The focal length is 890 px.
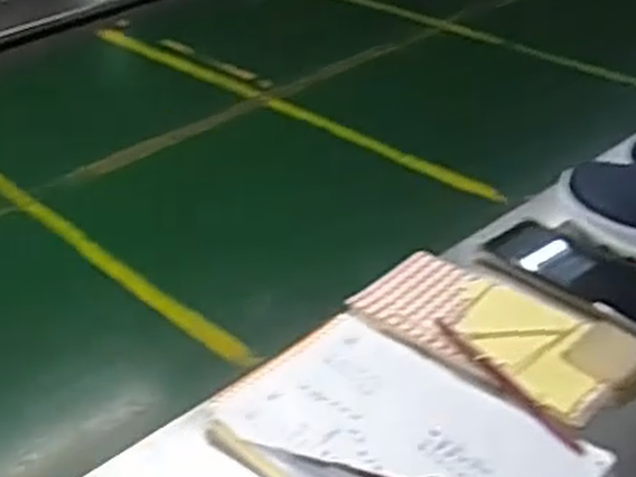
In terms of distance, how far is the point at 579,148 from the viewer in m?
1.370

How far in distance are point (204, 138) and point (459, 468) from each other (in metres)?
0.551

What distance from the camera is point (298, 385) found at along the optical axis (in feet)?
2.038

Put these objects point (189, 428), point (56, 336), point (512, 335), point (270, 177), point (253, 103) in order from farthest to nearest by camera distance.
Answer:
1. point (253, 103)
2. point (270, 177)
3. point (56, 336)
4. point (512, 335)
5. point (189, 428)

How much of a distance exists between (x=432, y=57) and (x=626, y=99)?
310 mm

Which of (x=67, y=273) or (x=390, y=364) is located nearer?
(x=390, y=364)

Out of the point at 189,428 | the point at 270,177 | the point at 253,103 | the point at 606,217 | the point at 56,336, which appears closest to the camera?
the point at 189,428

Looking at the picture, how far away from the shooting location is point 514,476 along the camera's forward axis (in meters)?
0.562

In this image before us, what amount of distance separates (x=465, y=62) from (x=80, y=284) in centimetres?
79.6

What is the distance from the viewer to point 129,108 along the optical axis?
1488mm

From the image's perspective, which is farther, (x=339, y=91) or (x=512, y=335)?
(x=339, y=91)

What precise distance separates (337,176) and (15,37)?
0.602m

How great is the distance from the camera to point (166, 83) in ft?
4.871

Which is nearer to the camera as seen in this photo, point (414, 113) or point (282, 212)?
point (282, 212)

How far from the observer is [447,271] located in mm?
752

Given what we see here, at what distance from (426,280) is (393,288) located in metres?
0.028

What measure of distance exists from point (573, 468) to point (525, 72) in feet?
3.069

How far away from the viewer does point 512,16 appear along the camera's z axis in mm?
1449

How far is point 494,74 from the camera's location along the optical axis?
4.702ft

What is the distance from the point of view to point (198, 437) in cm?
59.1

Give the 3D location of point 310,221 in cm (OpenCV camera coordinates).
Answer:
(-0.9, -1.7, 91.7)

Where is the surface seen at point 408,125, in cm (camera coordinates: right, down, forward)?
(14.4, -18.5, 152.3)

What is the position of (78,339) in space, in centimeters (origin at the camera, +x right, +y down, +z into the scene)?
(-24.4, 10.3, 88.4)
